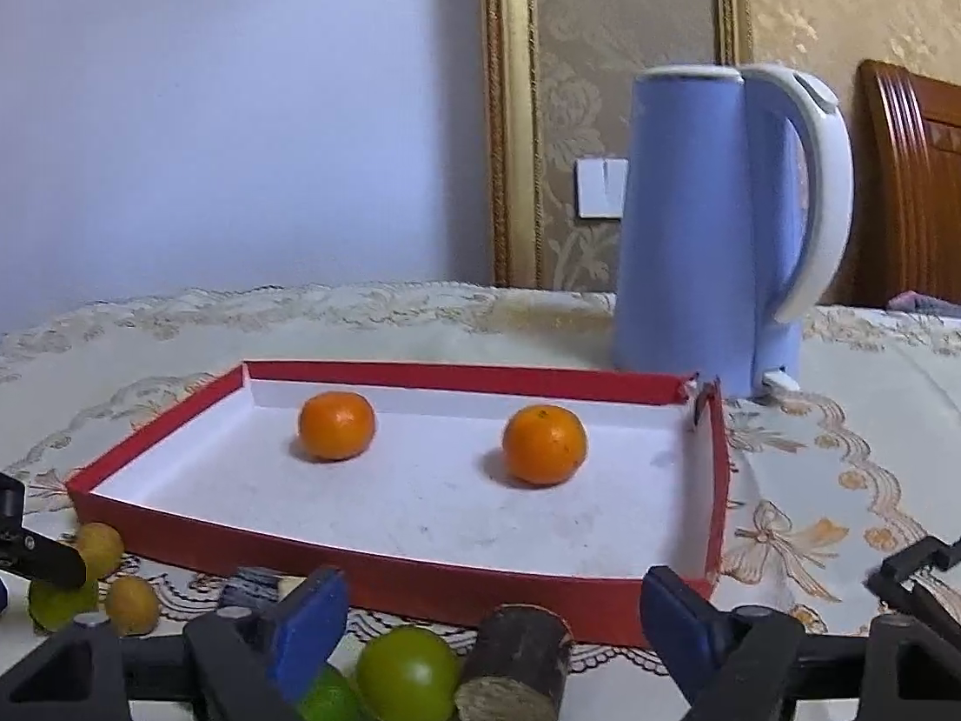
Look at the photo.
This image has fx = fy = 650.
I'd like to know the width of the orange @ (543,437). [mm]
44 millimetres.

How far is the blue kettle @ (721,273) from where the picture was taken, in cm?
41.4 centimetres.

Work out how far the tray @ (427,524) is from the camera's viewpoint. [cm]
31.4 centimetres.

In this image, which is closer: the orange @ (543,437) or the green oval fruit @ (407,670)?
The green oval fruit.

